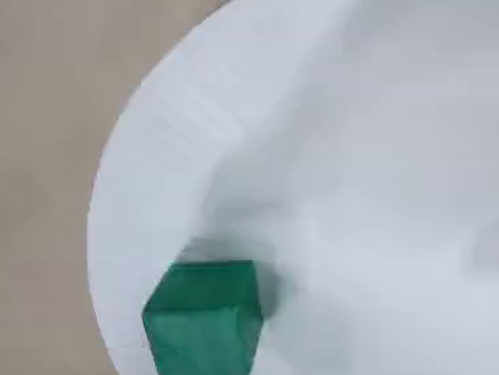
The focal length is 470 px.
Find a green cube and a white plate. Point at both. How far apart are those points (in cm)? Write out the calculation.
Green cube: pixel (203, 320), depth: about 9.5 cm
White plate: pixel (498, 160), depth: about 8.9 cm
Difference in the image plane: about 6.5 cm
Depth difference = 9.5 - 8.9 = 0.6 cm
Total distance = sqrt(difference in the image plane^2 + depth difference^2) = sqrt(6.5^2 + 0.6^2) = 6.5 cm
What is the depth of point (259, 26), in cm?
8.2
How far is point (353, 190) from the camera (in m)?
0.097
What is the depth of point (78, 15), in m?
0.094
